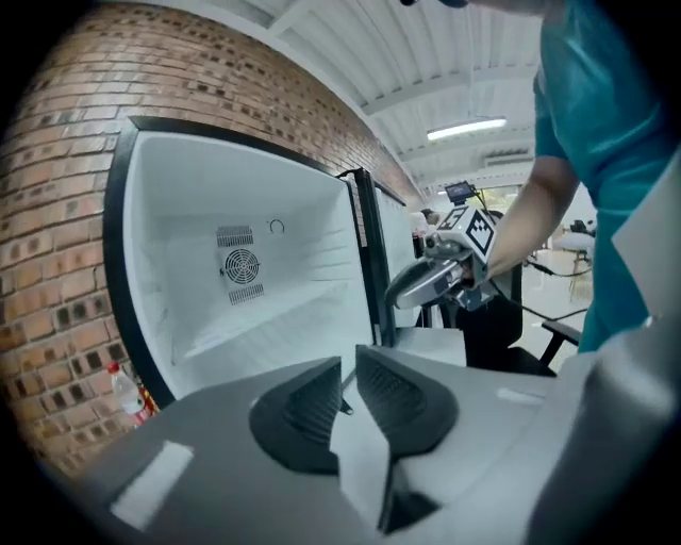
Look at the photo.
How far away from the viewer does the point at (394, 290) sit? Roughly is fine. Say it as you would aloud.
twenty-four centimetres
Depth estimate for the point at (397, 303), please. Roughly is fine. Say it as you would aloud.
twenty-one centimetres
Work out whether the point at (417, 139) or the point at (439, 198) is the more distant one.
the point at (439, 198)
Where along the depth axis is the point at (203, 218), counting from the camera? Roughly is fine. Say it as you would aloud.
twenty-seven centimetres
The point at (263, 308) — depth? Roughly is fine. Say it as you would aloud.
thirty-seven centimetres
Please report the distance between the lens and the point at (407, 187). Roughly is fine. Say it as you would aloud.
two hundred ninety centimetres
